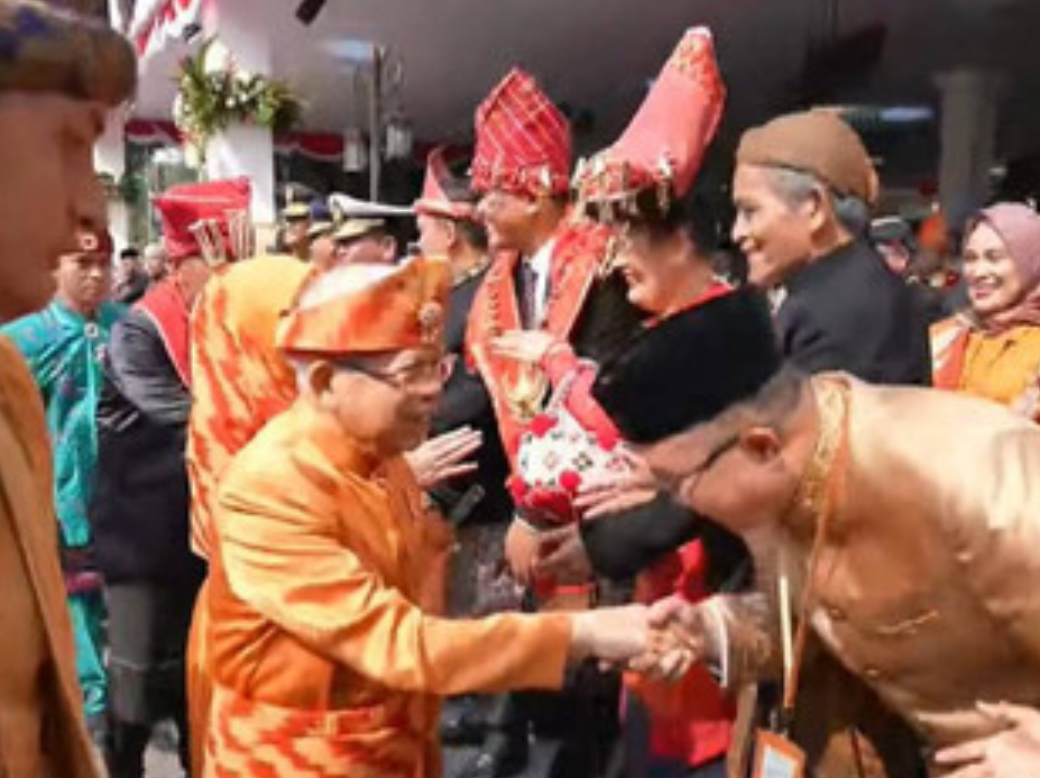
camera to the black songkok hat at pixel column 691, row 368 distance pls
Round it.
163 centimeters
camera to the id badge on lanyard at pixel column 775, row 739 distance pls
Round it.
205 centimeters
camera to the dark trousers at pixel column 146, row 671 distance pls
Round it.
384 centimeters
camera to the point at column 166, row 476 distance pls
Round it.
379 centimeters
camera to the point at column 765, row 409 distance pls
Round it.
164 centimeters
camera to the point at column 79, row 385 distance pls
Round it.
399 centimeters
